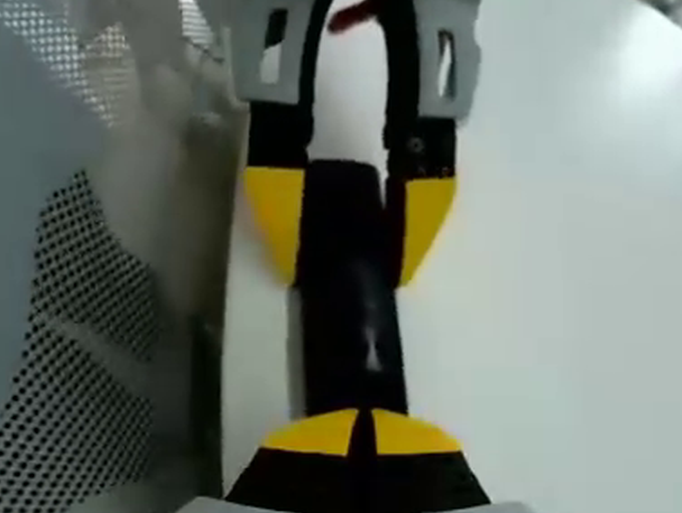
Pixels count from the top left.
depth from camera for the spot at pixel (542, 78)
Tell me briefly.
0.253 meters from the camera.
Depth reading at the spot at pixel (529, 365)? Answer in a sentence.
I'd say 0.156 meters.
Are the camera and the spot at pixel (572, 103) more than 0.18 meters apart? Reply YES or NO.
YES
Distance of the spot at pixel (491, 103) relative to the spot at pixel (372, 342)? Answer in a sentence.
I'd say 0.181 meters.
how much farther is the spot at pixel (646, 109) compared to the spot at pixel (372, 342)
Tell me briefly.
Estimated 0.146 meters.
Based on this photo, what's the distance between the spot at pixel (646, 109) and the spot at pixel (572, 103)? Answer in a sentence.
I get 0.141 meters.
